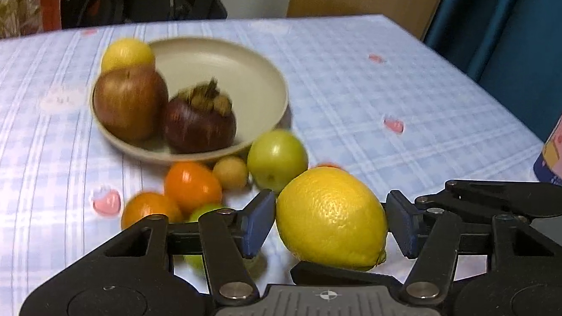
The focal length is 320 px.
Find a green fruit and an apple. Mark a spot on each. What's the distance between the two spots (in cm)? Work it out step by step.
Green fruit: at (278, 160), depth ≈ 21.8 cm
Apple: at (130, 102), depth ≈ 19.8 cm
Gap in the image plane ≈ 11.7 cm
Depth gap = 21.8 - 19.8 = 2.0 cm
Straight-line distance = sqrt(gap in the image plane^2 + depth gap^2) = sqrt(11.7^2 + 2.0^2) = 11.9 cm
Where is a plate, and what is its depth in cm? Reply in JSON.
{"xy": [250, 64], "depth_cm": 34.2}
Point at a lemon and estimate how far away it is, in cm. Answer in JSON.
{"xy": [331, 217], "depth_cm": 13.1}
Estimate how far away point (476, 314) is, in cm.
4.9
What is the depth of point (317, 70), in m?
0.400
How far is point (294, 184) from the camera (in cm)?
14.9
